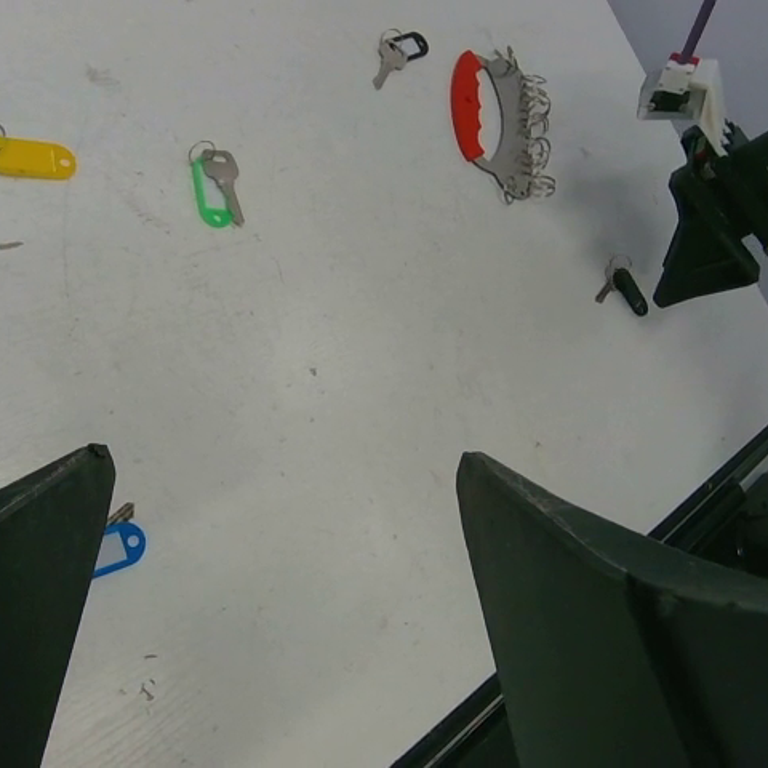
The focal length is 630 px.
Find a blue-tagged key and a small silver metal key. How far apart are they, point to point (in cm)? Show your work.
Blue-tagged key: pixel (122, 548), depth ≈ 31.4 cm
Small silver metal key: pixel (392, 56), depth ≈ 50.6 cm
Gap across the image ≈ 38.5 cm
Depth gap = 50.6 − 31.4 = 19.2 cm
Distance = √(gap across the image² + depth gap²) = √(38.5² + 19.2²) = 43.0 cm
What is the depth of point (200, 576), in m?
0.329
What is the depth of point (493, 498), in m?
0.123
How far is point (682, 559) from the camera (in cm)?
8.4
